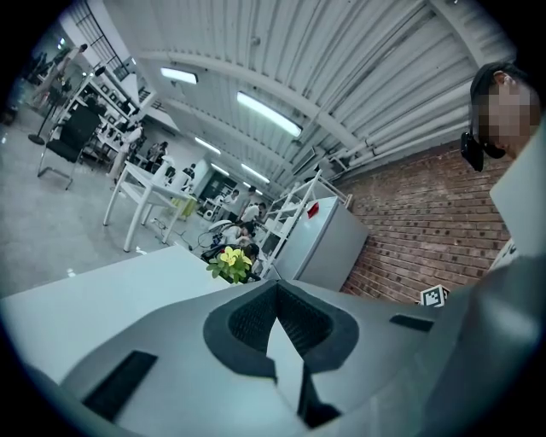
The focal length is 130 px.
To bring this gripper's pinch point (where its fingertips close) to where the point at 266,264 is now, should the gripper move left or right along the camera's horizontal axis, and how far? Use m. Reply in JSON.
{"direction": "left", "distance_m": 0.106}

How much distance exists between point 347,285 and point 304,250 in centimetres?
60.6

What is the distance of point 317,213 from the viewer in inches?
46.30

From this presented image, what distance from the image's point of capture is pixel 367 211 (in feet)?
4.489

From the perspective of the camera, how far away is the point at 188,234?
7.862 ft

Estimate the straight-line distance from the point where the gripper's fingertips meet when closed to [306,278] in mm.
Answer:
998

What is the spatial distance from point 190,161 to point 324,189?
4.866 metres

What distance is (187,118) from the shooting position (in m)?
3.308

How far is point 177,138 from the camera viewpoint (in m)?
3.969

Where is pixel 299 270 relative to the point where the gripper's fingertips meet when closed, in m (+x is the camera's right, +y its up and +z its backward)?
(0.180, -0.375, -0.850)

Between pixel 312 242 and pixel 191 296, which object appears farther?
pixel 312 242

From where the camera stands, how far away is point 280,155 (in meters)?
3.454

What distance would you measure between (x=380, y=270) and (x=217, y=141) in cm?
546.8

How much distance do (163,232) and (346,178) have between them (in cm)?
336.0

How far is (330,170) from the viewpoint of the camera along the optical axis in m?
2.308

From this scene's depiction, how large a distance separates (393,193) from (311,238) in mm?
1084

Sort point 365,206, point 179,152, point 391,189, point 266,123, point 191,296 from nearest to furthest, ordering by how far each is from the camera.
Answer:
point 191,296
point 391,189
point 365,206
point 266,123
point 179,152

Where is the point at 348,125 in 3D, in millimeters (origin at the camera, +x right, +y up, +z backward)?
(1124, 1407, -1574)

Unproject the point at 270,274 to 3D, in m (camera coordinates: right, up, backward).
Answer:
(-0.056, -0.627, -1.326)

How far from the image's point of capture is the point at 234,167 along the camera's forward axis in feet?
14.539

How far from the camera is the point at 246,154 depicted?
4.260 metres

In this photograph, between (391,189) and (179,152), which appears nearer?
(391,189)

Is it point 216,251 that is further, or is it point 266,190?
point 266,190

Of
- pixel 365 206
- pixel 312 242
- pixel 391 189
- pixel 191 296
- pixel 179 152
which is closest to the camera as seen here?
pixel 191 296

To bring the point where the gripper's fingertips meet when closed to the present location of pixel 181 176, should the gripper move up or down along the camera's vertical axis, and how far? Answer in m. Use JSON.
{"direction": "up", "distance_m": 0.578}

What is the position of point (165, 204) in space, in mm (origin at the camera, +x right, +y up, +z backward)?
(-1378, 155, -1340)

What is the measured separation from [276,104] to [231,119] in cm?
162.8
